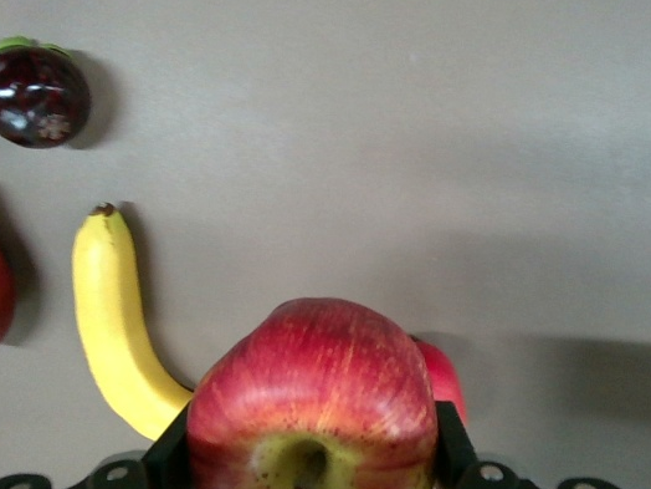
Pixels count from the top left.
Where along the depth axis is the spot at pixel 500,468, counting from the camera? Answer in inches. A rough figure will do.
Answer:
Roughly 4 inches from the viewpoint.
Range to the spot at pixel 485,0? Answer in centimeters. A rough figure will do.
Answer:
Maybe 30 centimeters.
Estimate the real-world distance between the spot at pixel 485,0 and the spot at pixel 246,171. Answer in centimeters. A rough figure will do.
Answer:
About 19 centimeters apart.
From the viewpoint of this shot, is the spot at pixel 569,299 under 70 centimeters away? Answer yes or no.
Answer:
yes
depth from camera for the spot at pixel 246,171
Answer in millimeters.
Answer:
I'd say 334 millimeters.
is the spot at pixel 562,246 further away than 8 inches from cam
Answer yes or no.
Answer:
yes
